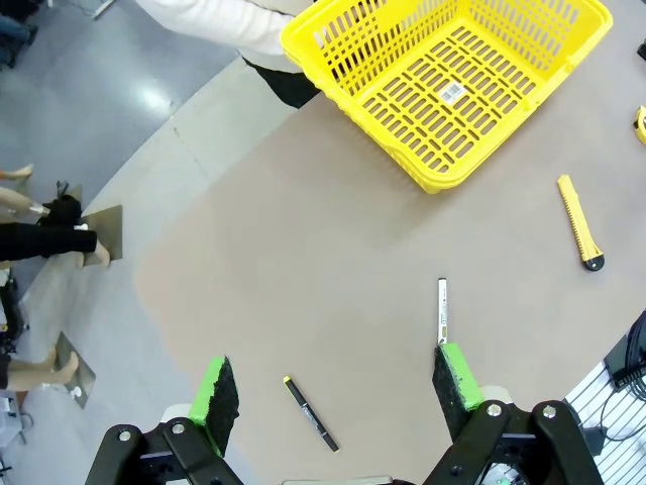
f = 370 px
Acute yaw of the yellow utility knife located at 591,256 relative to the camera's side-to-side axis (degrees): 71
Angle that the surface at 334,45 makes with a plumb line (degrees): 8
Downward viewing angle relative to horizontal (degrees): 75
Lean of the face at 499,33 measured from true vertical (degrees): 10
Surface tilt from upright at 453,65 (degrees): 85
